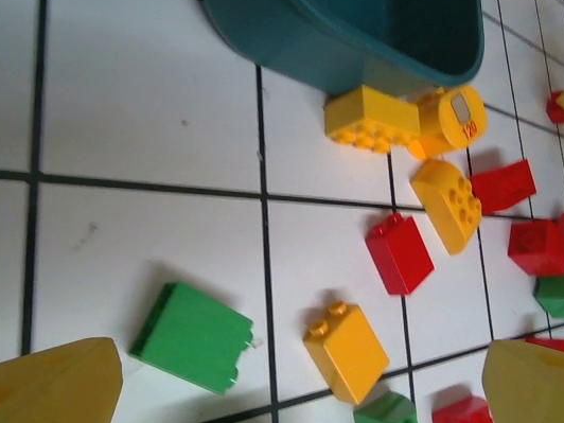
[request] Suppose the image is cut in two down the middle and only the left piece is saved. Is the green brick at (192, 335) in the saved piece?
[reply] yes
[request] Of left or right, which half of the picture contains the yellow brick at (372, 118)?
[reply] right
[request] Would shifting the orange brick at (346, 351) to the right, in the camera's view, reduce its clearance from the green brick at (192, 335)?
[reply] no
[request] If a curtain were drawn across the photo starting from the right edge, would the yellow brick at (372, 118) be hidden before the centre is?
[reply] yes
